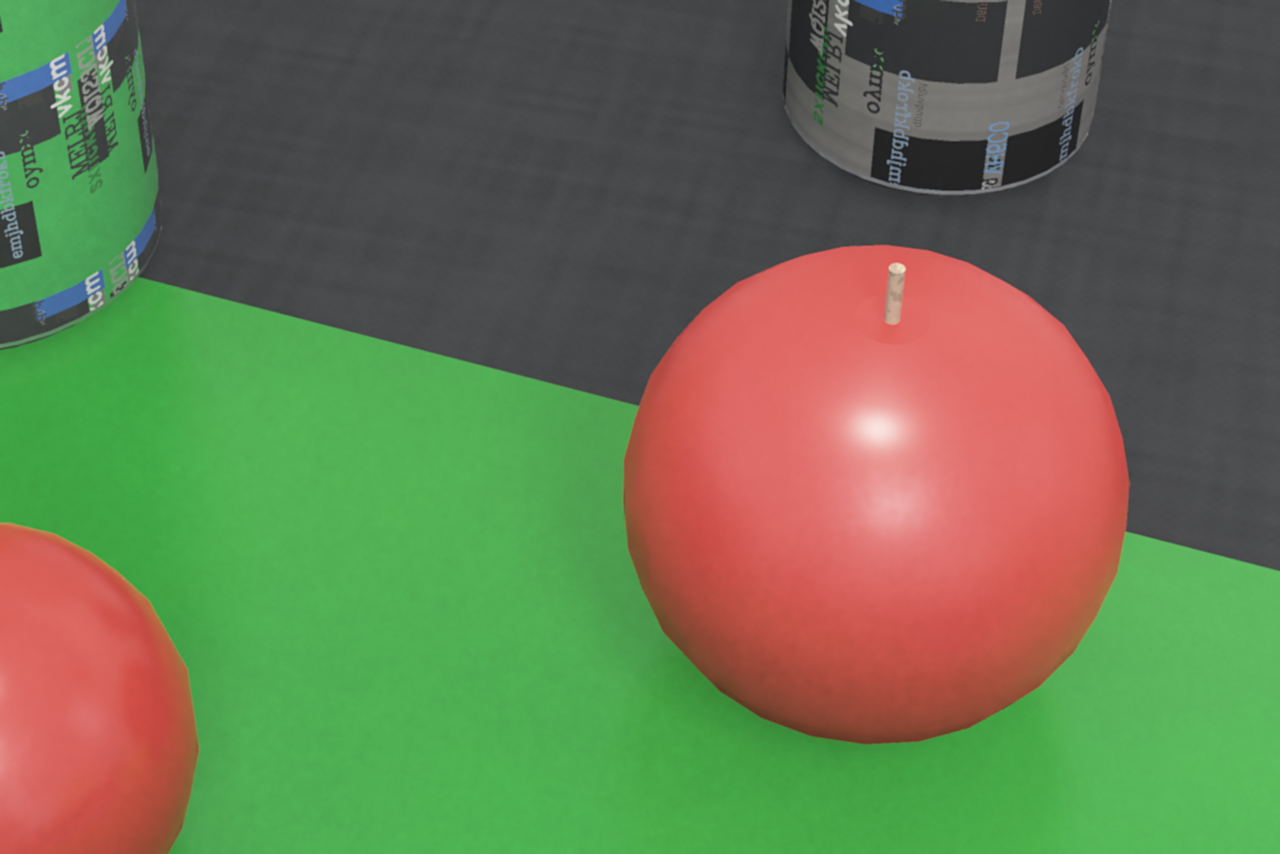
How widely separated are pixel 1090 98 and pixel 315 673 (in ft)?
0.687

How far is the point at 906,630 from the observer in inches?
16.31

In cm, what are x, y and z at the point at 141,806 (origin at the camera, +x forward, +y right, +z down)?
(40.0, -7.2, 5.5)

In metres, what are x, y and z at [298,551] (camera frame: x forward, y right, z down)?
(0.491, -0.061, 0.022)

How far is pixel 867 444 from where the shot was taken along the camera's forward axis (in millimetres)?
411

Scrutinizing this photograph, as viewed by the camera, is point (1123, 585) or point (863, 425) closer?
point (863, 425)

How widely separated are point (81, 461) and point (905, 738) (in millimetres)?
166

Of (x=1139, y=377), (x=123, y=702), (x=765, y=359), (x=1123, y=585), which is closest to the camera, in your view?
(x=123, y=702)

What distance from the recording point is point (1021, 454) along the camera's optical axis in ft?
1.362

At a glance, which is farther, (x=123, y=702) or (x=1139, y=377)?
(x=1139, y=377)

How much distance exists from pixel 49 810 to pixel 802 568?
0.115m

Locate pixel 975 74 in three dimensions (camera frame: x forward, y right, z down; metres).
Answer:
(0.542, 0.066, -0.069)

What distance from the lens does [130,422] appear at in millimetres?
514

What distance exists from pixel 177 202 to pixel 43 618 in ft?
0.601

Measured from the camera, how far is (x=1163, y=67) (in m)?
0.602

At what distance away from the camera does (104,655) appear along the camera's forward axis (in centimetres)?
39.8

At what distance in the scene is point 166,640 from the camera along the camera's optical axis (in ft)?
1.360

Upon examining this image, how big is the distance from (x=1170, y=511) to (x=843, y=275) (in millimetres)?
102

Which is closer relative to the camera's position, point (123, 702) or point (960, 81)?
point (123, 702)

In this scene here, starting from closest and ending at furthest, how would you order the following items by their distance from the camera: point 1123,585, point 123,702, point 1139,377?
point 123,702, point 1123,585, point 1139,377

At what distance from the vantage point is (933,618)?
414mm

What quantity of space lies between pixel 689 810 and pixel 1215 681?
0.095m

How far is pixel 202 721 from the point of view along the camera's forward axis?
1.515ft
